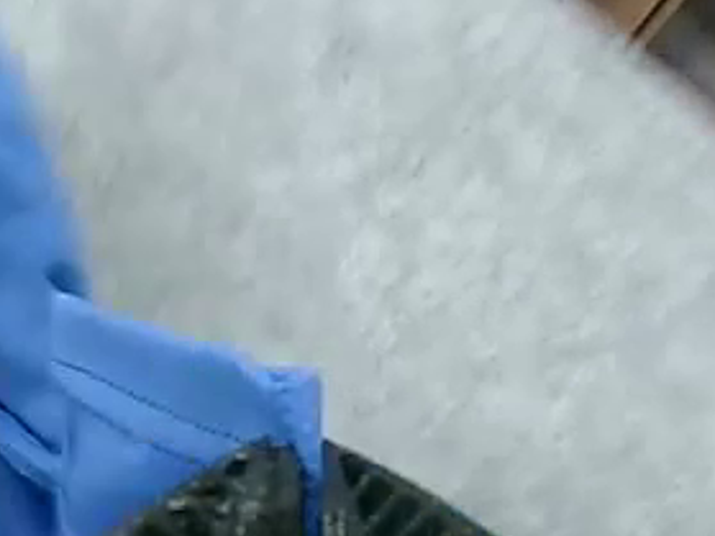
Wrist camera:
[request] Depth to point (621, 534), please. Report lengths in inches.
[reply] 13.9
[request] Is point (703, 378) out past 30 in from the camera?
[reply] nope
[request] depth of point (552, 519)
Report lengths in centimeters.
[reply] 35.0
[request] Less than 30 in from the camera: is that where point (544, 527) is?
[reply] yep
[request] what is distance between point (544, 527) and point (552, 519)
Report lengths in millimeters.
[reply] 3
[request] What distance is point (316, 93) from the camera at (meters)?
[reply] 0.390
